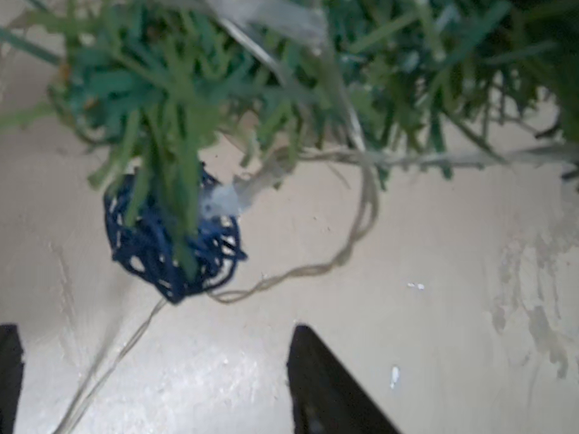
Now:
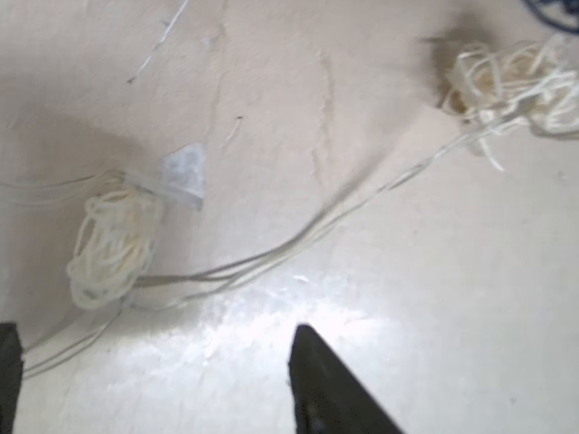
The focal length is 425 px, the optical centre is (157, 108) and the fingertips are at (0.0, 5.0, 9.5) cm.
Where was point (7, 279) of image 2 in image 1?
out of view
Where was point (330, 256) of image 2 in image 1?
[94, 427]
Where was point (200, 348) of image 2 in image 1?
out of view
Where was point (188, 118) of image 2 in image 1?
out of view
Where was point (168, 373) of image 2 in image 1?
out of view
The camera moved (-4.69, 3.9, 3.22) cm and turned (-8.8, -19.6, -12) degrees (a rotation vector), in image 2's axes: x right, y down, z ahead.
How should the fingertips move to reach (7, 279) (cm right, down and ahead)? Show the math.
In image 1: out of view, so can't triangulate
Estimated depth ≈ 13.5 cm
Right of the camera ≈ -4.8 cm
Down from the camera ≈ 5.1 cm
From the fingertips = (right, down, depth) − fingertips = (-4.8, 5.1, 13.5) − (0.0, 5.0, 9.5) = (-4.8, 0.1, 4.0) cm
Between the fingers? no
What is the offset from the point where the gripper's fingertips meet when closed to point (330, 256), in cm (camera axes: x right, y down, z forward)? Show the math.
In image 1: (94, 427)
Lens distortion: small
Without the rotation = (94, 427) rotated by (8.8, 19.6, 12) degrees = (187, 328)
Shift in x = 187 − 330 = -143 px
Pixels from centre = 187 − 157 = 30 px
Depth = (focal length × move right − pixels from centre × move ahead) / shift = (425 × (-4.69) − 30 × 3.22) / (-143) = (-1993.25 − 96.6) / (-143) = -2089.85 / (-143) = 14.6 cm
Right of the camera ≈ 6.0 cm
Down from the camera ≈ 4.8 cm
From the fingertips = (right, down, depth) − fingertips = (6.0, 4.8, 14.6) − (0.0, 5.0, 9.5) = (6.0, -0.2, 5.1) cm
Between the fingers? no
